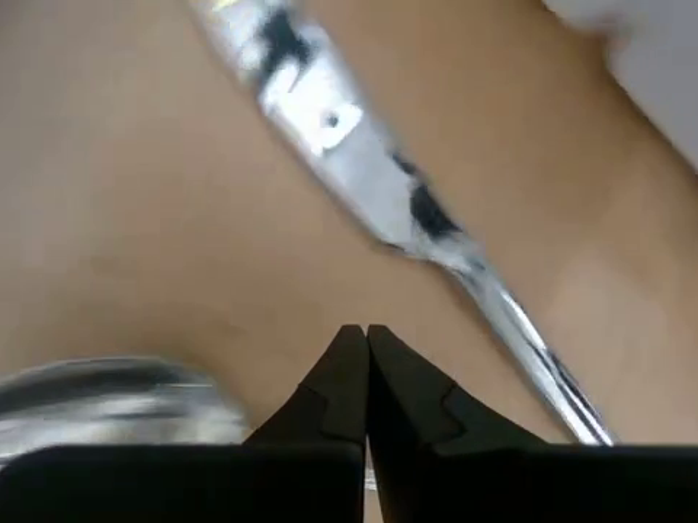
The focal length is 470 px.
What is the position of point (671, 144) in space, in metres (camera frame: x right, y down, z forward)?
(0.110, -0.040, 0.165)

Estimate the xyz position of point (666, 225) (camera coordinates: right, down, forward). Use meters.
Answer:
(0.110, -0.012, 0.168)

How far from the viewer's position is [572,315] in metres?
0.157

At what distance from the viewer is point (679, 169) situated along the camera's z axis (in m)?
0.168

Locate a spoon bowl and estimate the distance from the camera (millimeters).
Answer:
(77, 414), 102 millimeters

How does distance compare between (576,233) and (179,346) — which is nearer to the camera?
(179,346)

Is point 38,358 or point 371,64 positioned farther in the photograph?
point 371,64

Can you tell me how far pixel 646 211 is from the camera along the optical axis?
16.4cm

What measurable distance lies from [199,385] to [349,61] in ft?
0.295

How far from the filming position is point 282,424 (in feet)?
0.199

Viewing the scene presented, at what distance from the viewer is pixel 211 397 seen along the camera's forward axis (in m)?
0.114

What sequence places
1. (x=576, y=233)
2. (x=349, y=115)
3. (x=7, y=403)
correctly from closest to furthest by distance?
(x=7, y=403), (x=349, y=115), (x=576, y=233)

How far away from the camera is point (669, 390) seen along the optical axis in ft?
0.583

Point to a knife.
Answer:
(352,146)

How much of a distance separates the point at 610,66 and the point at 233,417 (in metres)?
0.153

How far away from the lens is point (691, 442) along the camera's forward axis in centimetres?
18.5

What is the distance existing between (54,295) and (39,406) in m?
0.025

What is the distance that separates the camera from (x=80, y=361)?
4.13 inches

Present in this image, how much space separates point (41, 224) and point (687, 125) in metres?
0.183
